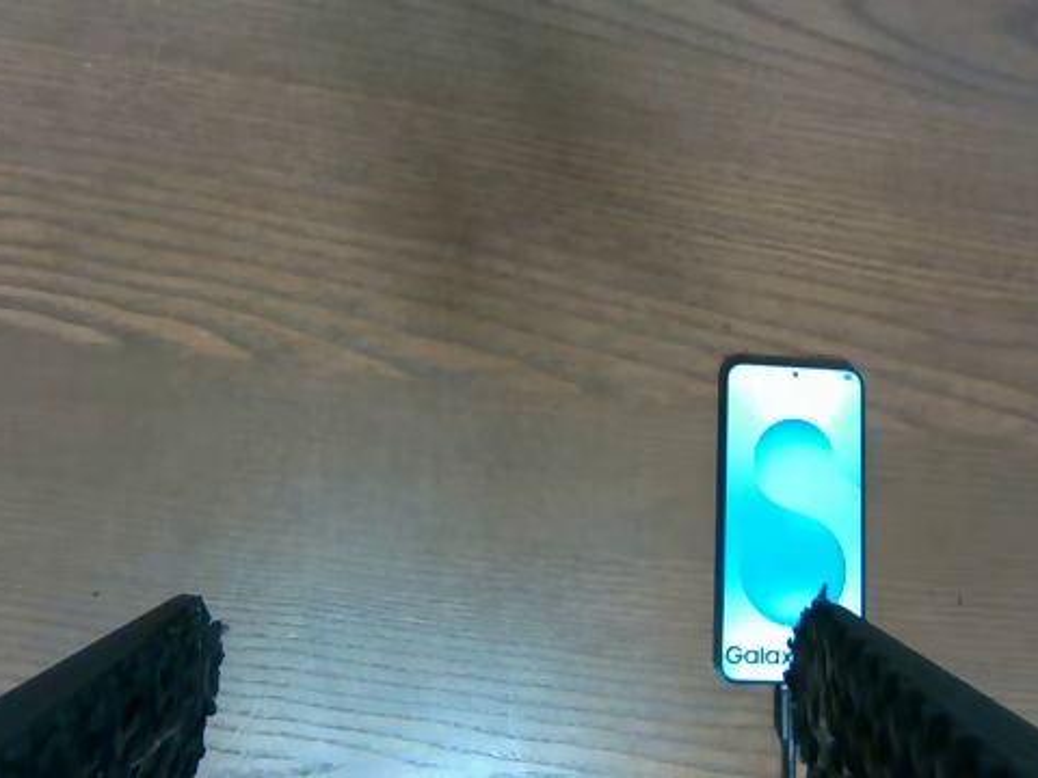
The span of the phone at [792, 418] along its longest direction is 0.151 metres.
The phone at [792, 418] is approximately 0.075 metres in width.
